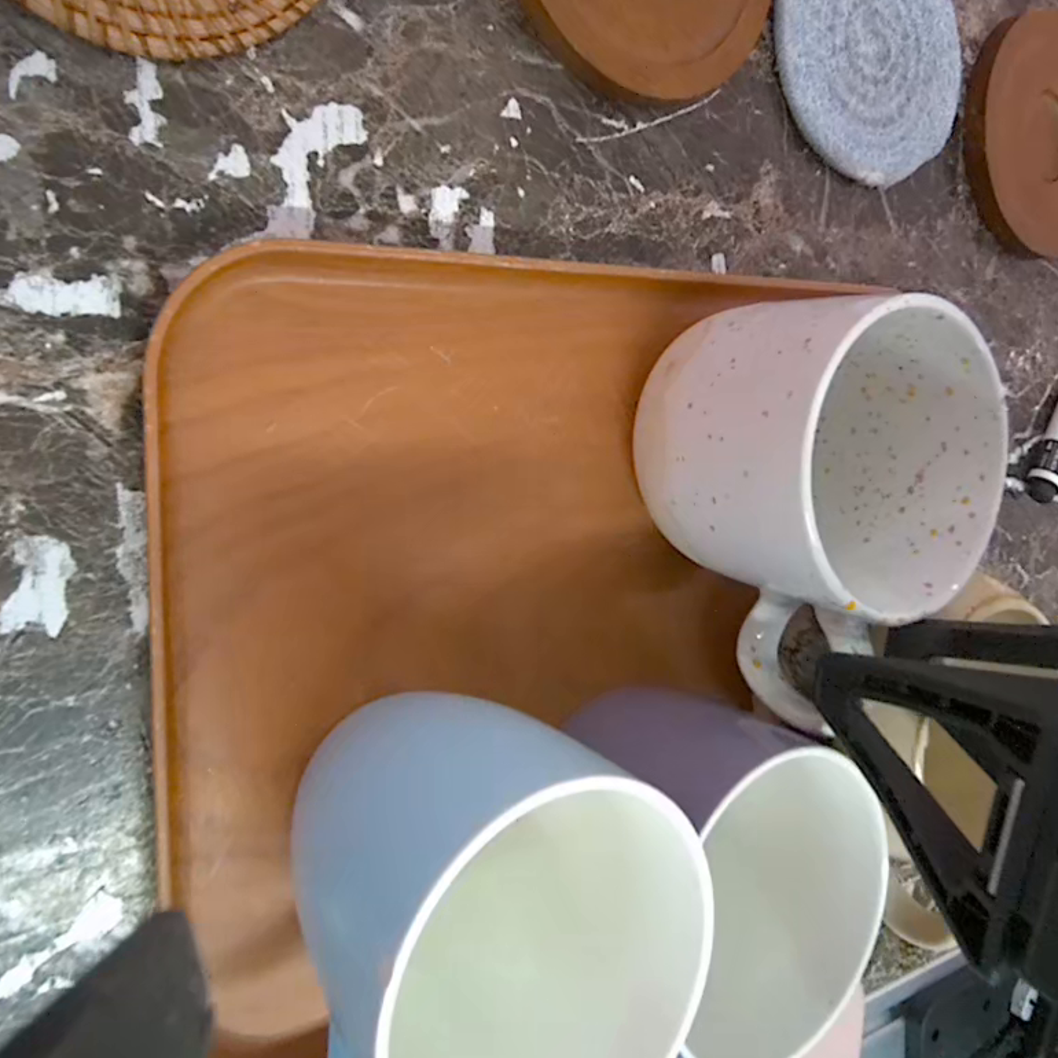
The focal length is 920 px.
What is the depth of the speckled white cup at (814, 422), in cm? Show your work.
True size ≈ 10.3 cm
Opposite edges: (747, 305), (925, 615)
Size in the image = √((925 − 747)² + (615 − 305)²) = 357 px
Distance = focal length × true size ÷ size in the image = 920 × 10.3 ÷ 357 = 26.5 cm
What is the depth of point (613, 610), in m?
0.322
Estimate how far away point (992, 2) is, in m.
0.428
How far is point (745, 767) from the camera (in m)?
0.251
